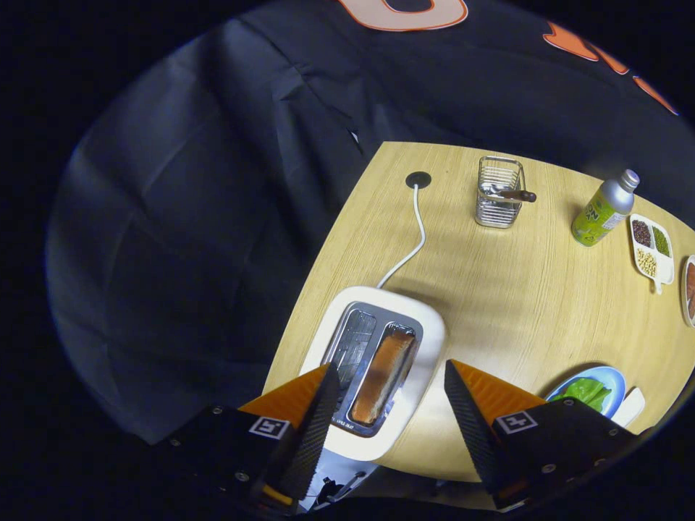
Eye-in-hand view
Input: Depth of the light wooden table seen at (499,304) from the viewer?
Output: 31.7 centimeters
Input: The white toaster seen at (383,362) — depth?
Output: 20.2 centimeters
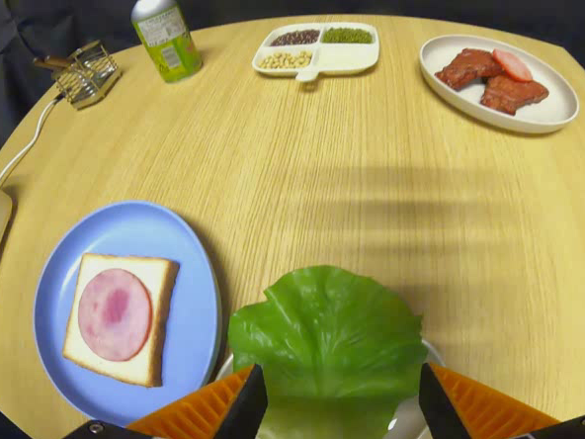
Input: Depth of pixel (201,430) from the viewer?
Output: 8.3 centimeters
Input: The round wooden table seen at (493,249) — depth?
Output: 21.9 centimeters
